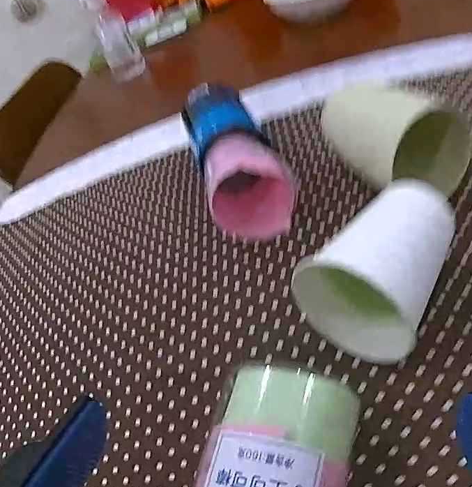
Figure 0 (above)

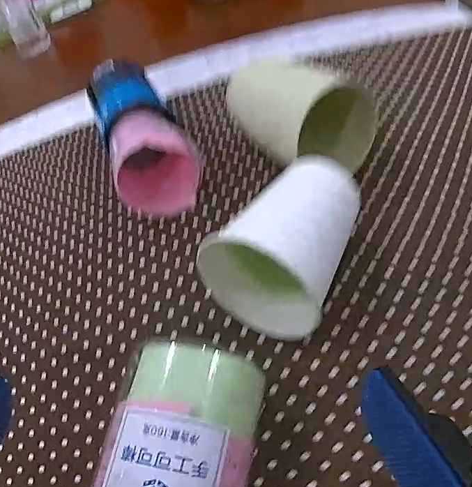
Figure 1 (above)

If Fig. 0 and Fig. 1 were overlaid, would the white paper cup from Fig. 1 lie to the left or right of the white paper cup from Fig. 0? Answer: left
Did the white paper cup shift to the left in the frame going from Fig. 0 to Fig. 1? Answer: yes
